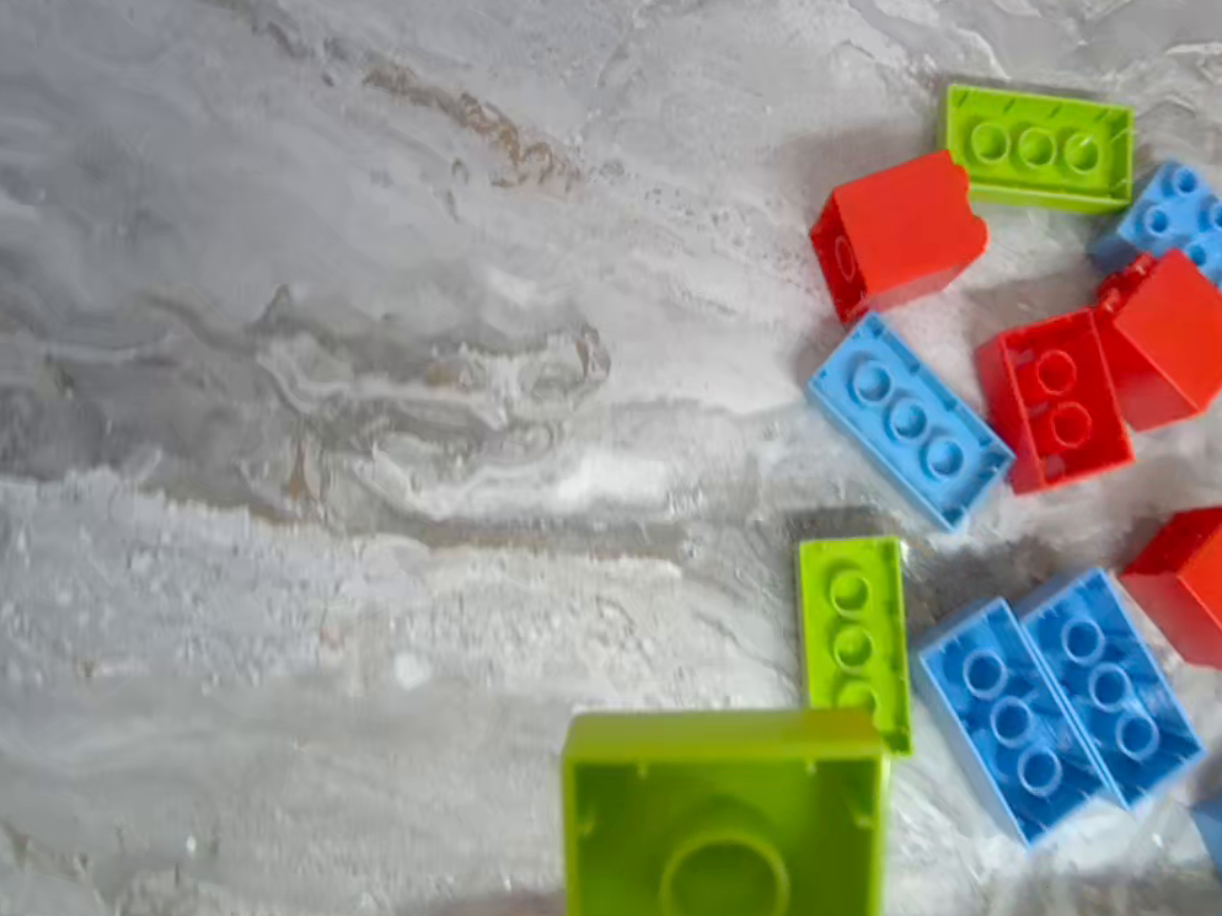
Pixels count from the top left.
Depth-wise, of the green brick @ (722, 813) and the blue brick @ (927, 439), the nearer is the green brick.
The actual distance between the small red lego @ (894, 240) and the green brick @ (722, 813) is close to 20.2 cm.
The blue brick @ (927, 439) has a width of 3.3 cm.
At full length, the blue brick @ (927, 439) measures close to 6.5 cm.
